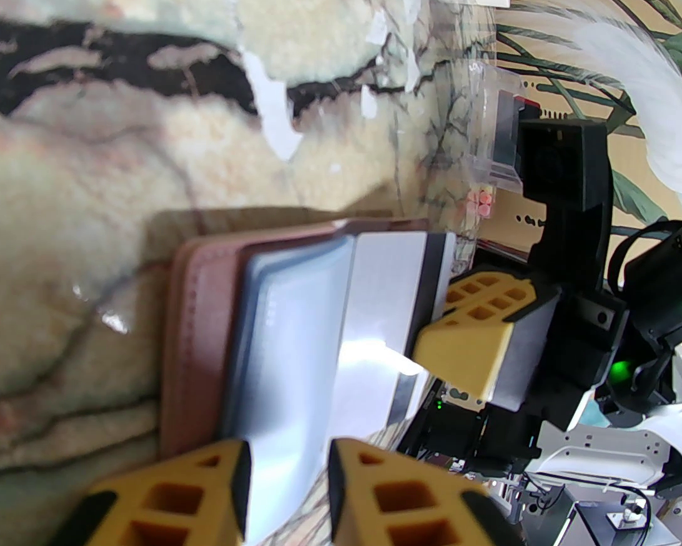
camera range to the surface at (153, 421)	74 millimetres
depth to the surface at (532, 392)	190 millimetres
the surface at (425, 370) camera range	180 millimetres
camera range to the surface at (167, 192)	66 millimetres
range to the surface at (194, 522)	55 millimetres
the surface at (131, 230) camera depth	61 millimetres
